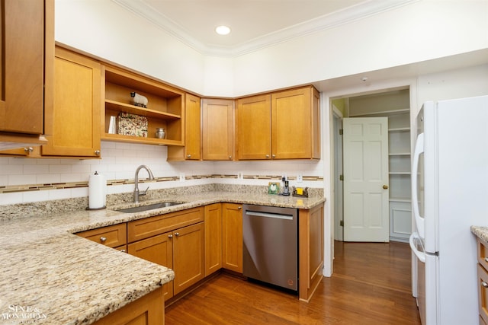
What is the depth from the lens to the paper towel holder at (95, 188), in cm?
205.7
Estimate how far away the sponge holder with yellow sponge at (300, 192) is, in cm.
279.5
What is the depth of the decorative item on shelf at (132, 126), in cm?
246.3
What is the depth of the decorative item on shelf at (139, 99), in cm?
239.1
